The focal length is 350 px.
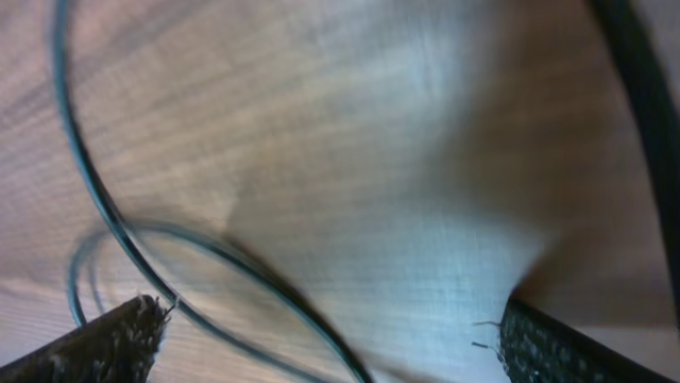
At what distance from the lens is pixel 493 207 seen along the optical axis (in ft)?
0.282

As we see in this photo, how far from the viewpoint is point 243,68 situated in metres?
0.095

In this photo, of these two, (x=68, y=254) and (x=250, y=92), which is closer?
(x=250, y=92)

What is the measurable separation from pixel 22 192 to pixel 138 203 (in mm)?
76

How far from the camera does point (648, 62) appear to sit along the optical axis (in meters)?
0.065

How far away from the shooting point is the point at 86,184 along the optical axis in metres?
0.140

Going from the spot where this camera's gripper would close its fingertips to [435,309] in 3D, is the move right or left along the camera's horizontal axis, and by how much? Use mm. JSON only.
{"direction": "right", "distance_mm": 30}

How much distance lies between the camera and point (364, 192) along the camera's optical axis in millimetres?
97

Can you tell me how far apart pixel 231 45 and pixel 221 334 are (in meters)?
0.118

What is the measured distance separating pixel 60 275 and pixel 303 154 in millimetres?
169

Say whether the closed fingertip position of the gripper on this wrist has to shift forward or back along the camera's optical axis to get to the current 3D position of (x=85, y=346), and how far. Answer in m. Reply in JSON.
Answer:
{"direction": "back", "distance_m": 0.030}

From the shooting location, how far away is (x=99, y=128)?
4.93 inches

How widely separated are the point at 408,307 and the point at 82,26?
137mm

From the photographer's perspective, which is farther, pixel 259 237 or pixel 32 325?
pixel 32 325

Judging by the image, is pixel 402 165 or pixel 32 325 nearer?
pixel 402 165

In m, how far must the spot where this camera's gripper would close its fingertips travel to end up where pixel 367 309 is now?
0.022

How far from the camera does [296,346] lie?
135 mm

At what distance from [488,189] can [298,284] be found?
0.071 metres

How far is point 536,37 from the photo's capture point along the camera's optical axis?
0.069 meters

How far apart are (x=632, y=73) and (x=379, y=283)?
0.262ft

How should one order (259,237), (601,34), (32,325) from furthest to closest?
1. (32,325)
2. (259,237)
3. (601,34)

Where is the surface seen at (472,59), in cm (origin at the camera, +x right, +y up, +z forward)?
(3.0, 2.9, 7.5)

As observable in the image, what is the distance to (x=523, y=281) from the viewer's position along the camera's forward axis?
91 millimetres

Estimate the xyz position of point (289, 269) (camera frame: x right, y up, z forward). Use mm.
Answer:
(-16, -28, 119)

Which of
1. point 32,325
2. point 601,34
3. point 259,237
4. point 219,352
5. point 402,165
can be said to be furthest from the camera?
point 32,325

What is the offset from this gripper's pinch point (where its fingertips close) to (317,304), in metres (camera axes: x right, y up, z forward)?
(-0.007, -0.006, 0.027)

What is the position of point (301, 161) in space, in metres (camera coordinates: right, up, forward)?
(-0.010, 0.008, 0.100)
